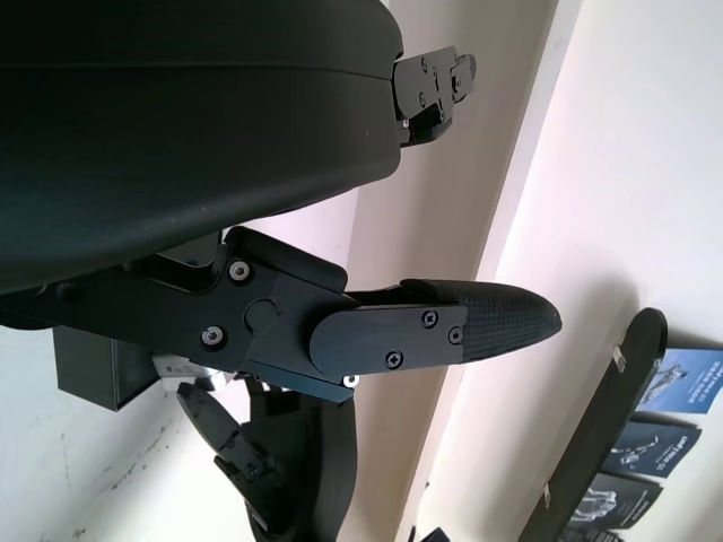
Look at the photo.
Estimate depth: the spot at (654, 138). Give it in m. around 0.510 m
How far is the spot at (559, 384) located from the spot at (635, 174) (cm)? around 31.1 cm
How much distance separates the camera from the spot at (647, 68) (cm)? around 48.7 cm
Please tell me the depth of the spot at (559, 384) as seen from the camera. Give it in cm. around 64.9 cm
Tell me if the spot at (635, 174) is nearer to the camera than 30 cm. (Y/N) N
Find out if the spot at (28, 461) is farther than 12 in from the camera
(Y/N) N
